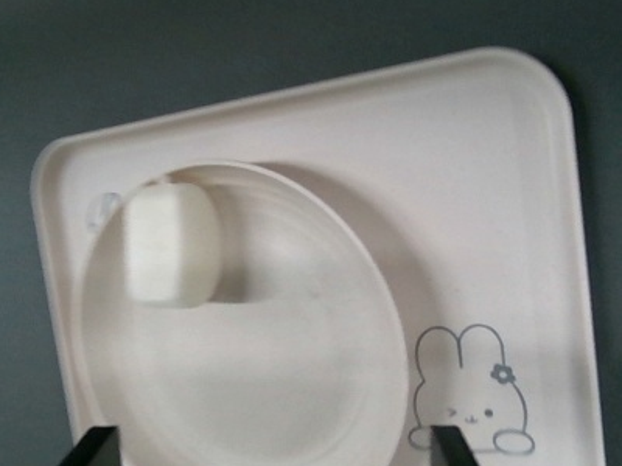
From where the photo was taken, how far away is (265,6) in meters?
0.303

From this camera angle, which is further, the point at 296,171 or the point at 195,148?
the point at 195,148

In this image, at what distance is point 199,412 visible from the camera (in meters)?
0.345

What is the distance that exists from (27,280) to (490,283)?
29.1 centimetres

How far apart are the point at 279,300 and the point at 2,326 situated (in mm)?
214

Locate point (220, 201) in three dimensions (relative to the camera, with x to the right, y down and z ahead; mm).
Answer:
(-49, -17, 325)

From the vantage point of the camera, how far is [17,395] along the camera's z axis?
0.404 m

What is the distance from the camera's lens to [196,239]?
0.294 metres

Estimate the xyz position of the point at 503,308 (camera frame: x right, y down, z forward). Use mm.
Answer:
(86, 34, 270)

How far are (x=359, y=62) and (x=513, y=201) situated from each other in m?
0.096

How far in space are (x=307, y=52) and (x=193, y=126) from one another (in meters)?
0.076

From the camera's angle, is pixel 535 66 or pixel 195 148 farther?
pixel 195 148

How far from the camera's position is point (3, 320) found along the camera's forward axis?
402mm

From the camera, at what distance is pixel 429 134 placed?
0.274 metres

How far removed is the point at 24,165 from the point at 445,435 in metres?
0.332

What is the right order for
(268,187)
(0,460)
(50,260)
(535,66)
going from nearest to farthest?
1. (535,66)
2. (268,187)
3. (50,260)
4. (0,460)

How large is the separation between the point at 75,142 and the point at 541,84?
0.857 feet

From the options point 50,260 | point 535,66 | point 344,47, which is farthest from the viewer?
point 50,260

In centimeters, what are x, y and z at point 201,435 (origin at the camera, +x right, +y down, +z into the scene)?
(-6.4, 11.8, 34.8)

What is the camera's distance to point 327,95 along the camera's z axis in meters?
0.294

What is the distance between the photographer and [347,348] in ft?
0.997

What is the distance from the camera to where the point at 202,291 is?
30.5cm

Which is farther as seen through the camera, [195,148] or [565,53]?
[195,148]
